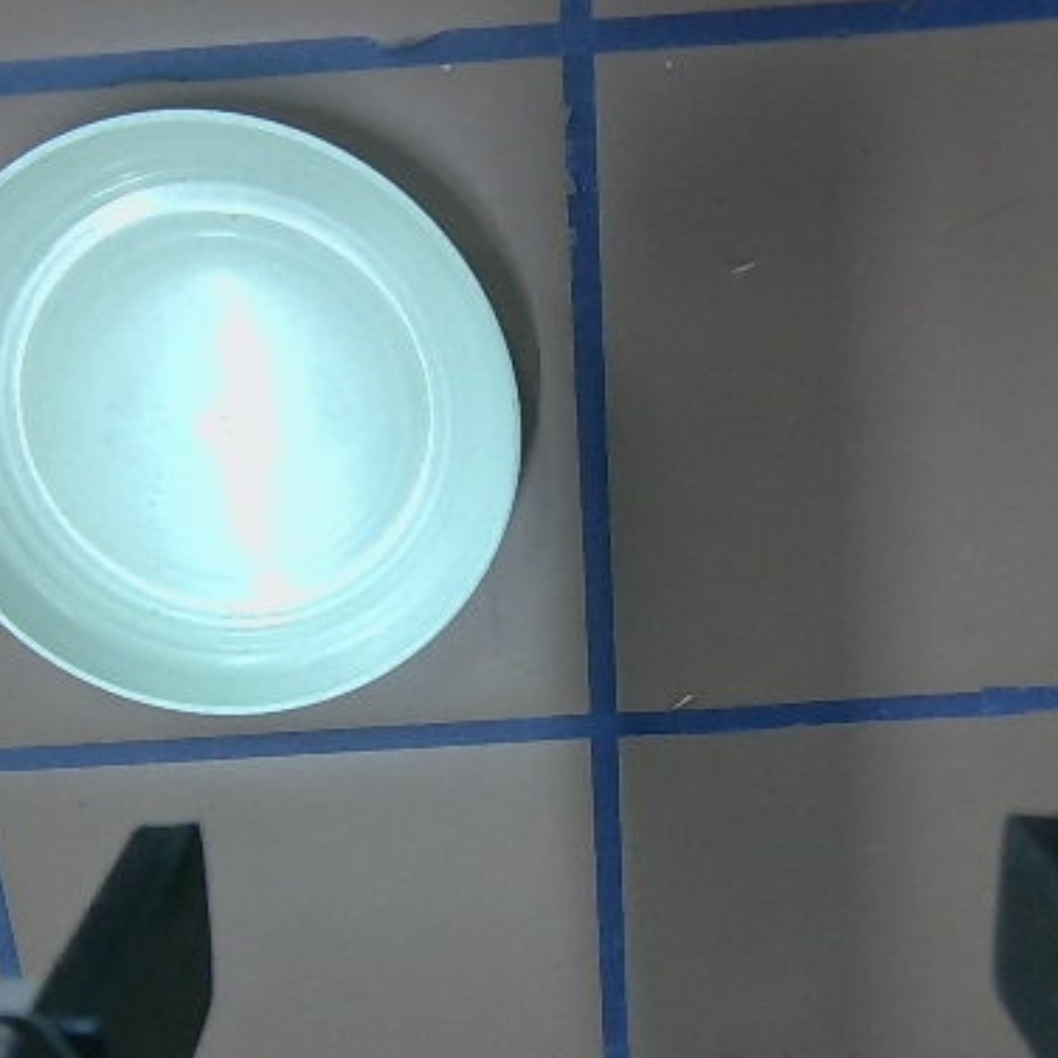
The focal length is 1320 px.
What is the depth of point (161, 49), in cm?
40.2
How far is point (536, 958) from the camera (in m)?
0.517
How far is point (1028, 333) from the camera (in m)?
0.431
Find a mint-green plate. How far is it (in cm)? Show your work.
Position in the image: (206, 381)
Opposite edges: (0, 619), (414, 205)
Apparent size = sqrt((414 - 0)^2 + (619 - 205)^2) = 585 px
True size: about 19.5 cm
Depth = focal length * true size / apparent size = 1320 * 19.5 / 585 = 44.0 cm
